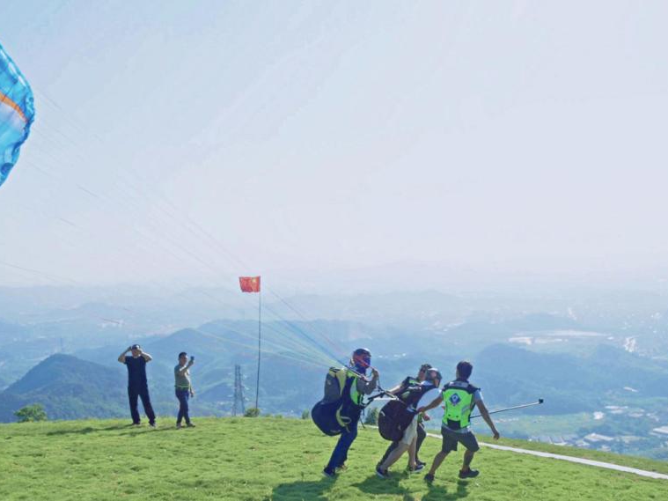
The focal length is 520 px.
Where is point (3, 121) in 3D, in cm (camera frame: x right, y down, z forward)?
(-790, -310, 1256)

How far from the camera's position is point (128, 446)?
43.3 ft

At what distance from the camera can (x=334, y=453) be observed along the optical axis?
10.7 metres

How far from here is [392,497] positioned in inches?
370

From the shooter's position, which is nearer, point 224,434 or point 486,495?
point 486,495

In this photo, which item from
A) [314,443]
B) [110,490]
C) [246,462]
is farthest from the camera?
[314,443]

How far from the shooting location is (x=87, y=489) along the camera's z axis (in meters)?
9.52

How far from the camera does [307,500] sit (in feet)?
30.0

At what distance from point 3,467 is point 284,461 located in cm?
588

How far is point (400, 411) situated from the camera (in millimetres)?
9923

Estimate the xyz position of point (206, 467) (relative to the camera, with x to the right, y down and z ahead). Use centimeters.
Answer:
(-279, 477, 1146)

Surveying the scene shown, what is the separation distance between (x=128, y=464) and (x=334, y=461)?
4.59 meters

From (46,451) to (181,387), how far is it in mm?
4168

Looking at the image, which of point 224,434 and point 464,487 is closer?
point 464,487

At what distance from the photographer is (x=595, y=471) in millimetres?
13375

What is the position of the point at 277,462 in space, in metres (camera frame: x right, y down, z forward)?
(-1.31, 4.96, 12.19)

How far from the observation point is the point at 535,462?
13.7 meters

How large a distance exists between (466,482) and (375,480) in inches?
80.1

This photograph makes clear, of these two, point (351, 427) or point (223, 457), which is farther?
point (223, 457)

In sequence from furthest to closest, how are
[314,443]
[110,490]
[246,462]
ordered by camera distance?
[314,443], [246,462], [110,490]

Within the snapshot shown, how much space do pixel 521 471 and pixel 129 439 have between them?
10148mm

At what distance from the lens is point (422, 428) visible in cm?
1186

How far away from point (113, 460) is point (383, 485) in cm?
619
